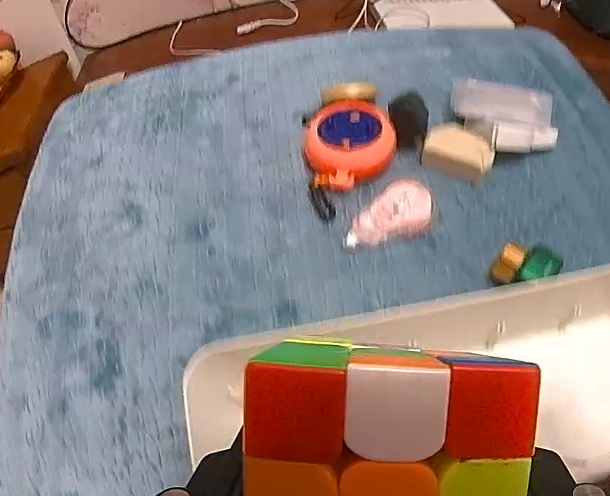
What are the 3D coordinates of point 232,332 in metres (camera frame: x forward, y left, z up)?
(0.316, 0.053, -0.060)

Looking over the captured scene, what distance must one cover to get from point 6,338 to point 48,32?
1012 mm

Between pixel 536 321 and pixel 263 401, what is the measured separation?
0.245 metres

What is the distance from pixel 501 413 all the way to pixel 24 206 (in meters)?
0.502

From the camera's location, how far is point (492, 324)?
0.248 m

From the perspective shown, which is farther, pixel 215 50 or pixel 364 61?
pixel 215 50

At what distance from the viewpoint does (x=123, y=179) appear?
0.412m

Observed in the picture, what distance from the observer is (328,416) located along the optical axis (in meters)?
0.071

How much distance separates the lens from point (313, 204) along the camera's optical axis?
364mm

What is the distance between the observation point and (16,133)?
0.825 metres

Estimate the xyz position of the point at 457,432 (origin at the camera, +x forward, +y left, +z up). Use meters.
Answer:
(0.069, -0.026, -0.032)

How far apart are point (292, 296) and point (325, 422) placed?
254 millimetres

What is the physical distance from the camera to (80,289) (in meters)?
0.355

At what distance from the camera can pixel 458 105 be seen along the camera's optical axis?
1.201 ft

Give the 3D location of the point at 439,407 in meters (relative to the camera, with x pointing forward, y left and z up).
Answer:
(0.070, -0.023, -0.027)

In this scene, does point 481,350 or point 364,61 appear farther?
point 364,61

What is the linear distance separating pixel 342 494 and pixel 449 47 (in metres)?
0.505

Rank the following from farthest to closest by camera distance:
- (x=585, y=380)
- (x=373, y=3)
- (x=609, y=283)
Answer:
(x=373, y=3) → (x=585, y=380) → (x=609, y=283)

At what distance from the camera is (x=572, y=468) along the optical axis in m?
0.224

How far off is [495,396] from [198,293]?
292mm

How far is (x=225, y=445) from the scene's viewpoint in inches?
9.37

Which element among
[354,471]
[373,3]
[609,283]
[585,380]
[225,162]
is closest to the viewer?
[354,471]

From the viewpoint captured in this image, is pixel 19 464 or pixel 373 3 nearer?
pixel 19 464
